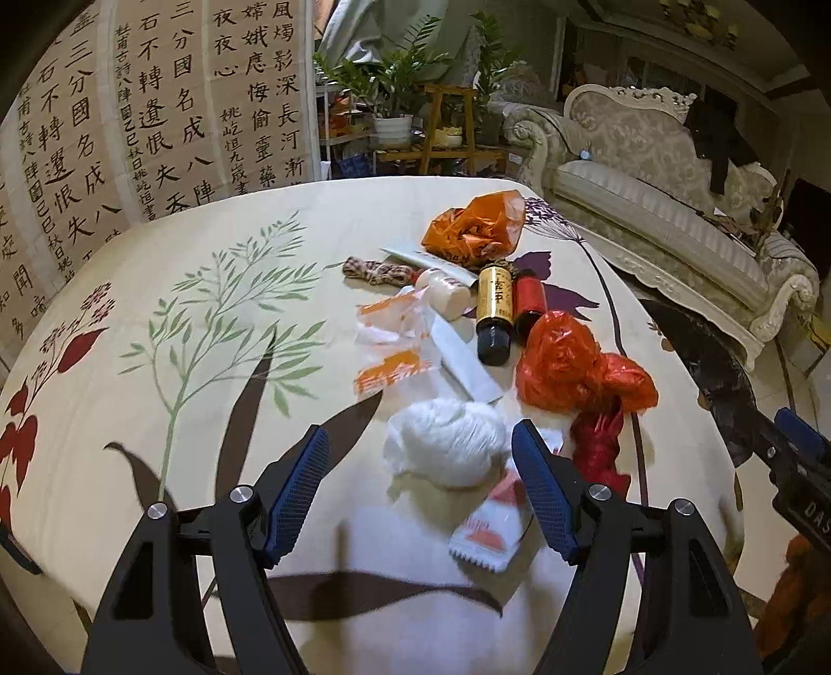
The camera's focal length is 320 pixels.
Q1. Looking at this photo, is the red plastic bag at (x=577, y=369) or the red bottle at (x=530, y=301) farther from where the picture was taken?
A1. The red bottle.

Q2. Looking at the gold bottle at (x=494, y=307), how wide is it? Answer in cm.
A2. About 2.3 cm.

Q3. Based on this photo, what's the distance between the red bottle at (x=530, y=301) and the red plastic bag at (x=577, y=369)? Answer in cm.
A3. About 6.6 cm.

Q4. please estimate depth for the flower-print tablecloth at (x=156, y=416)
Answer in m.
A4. About 0.147 m.

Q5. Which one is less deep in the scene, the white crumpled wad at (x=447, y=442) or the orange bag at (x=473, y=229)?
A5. The white crumpled wad.

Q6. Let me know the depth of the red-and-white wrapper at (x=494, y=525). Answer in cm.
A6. About 11.0 cm.

